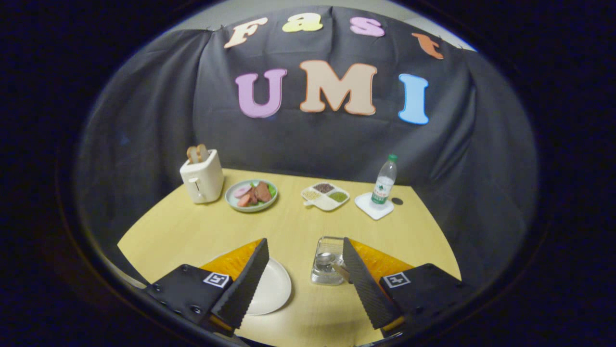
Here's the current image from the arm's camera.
Query: Pixel (260, 248) and pixel (229, 225): distance? (in cm) Number only.
Result: 40.4
Query: How far away does the white toaster at (202, 177) sit from the point where this was shot? (in cm) Number only.
Result: 49.1
Query: Nearer to camera: pixel (229, 225), or the white plate at (274, 289)?
Result: white plate at (274, 289)
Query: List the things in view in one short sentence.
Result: A toaster with bread, a plate of food, a divided dish, a bottle, a white plate, a clear container and two gripper jaws are in view, with colorful letters on a dark curtain behind the table.
Query: What's the length of the vector from the white plate at (274, 289) to the table at (298, 226)? (in cm) Number only.
Result: 23.3
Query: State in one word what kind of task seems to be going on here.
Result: Cooking
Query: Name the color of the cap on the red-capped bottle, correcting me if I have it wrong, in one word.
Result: Green
